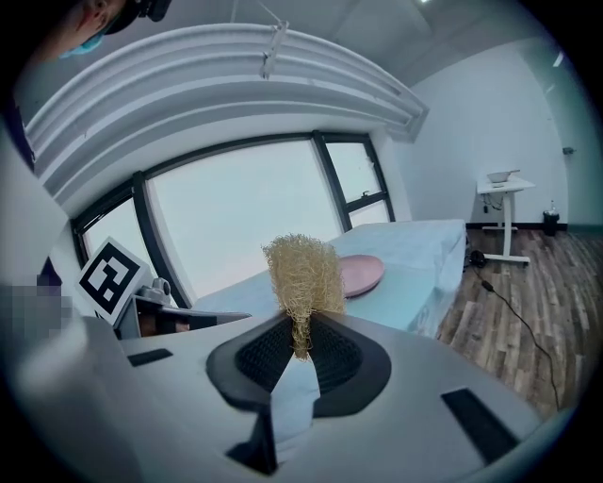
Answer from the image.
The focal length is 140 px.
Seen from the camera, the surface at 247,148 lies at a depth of 107.6 centimeters.
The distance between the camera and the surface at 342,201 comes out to 138.7 centimeters.
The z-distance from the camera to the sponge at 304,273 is 9.7 centimeters.
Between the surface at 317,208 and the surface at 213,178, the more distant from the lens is the surface at 317,208.
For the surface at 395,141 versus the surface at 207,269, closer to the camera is the surface at 207,269.
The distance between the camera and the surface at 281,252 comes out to 9.9 centimeters.
